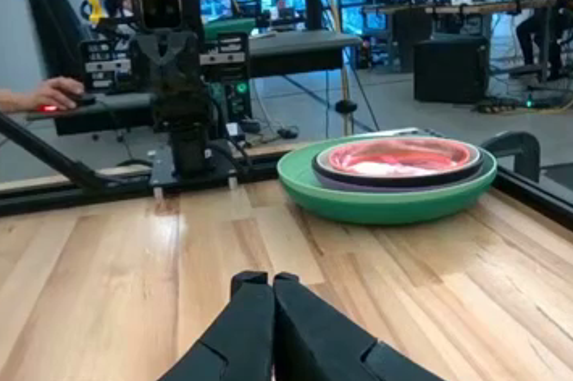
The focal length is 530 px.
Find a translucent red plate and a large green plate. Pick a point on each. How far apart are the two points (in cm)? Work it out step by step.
Translucent red plate: at (394, 162), depth ≈ 61.3 cm
Large green plate: at (344, 207), depth ≈ 54.2 cm
Gap in the image plane ≈ 9.1 cm
Depth gap = 61.3 - 54.2 = 7.1 cm
Distance = sqrt(gap in the image plane^2 + depth gap^2) = sqrt(9.1^2 + 7.1^2) = 11.5 cm
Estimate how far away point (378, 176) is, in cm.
54.0
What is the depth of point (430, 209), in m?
0.525
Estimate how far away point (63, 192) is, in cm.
75.8
